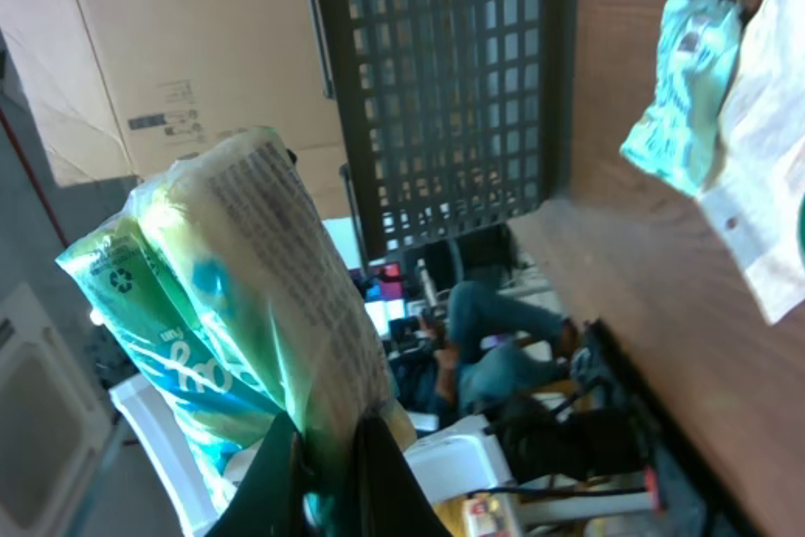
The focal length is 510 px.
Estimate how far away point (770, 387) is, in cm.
34.1
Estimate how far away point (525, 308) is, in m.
2.342
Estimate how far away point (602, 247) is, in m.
0.569
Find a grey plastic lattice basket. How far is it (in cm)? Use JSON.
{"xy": [441, 64], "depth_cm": 54.7}
